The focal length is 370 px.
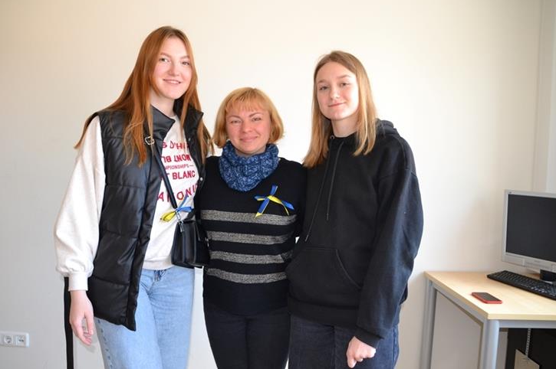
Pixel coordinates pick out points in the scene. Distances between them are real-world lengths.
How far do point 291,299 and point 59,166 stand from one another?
5.85 ft

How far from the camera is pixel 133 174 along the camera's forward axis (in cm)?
118

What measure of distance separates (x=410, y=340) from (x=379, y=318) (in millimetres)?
1479

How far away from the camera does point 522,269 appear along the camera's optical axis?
235cm

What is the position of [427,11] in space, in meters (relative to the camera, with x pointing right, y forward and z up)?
(0.89, 2.24, 1.03)

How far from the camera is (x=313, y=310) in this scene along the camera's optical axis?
127cm

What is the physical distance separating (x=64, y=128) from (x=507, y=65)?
2.72 metres

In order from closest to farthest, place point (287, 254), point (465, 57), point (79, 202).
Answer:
point (79, 202) < point (287, 254) < point (465, 57)

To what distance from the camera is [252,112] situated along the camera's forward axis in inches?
57.0

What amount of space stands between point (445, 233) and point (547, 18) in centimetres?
140

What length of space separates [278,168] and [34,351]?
2146 millimetres

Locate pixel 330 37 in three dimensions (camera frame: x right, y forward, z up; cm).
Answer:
(32, 224, 88)

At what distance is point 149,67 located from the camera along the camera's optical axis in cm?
129

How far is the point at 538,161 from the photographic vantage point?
7.49 feet

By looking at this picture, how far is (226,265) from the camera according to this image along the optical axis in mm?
1363

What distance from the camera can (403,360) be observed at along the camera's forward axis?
7.80ft

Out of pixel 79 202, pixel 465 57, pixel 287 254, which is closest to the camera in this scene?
pixel 79 202

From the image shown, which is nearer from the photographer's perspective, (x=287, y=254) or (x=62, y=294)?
(x=287, y=254)

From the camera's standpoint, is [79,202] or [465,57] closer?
[79,202]

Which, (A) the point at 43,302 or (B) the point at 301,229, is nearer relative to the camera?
(B) the point at 301,229

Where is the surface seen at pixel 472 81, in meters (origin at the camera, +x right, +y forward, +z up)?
(1.16, 2.27, 0.62)

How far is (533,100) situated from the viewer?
2.28m

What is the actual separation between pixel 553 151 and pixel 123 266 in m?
2.41
